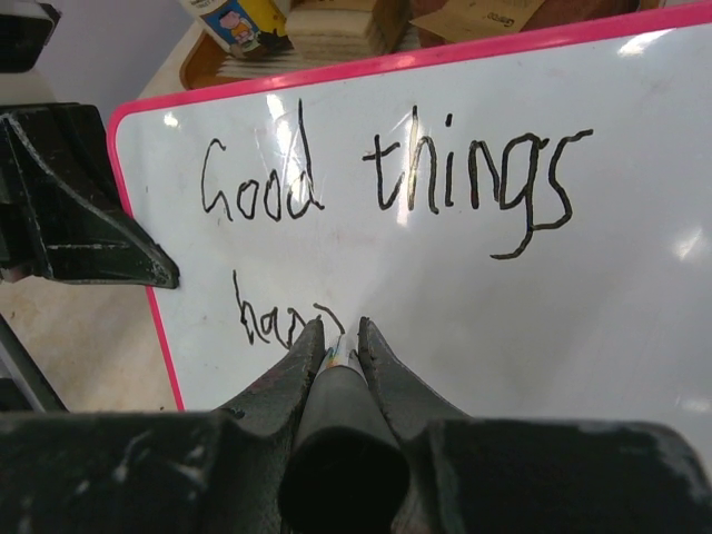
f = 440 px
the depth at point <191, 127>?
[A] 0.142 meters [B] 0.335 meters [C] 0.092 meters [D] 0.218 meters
D
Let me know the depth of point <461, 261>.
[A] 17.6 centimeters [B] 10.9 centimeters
A
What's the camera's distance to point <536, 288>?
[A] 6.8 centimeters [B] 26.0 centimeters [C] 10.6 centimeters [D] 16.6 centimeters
D
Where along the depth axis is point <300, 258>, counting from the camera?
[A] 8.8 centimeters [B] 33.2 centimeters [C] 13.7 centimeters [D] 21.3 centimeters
D
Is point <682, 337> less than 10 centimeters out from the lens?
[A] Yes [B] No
B
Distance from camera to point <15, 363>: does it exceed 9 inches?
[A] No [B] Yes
B
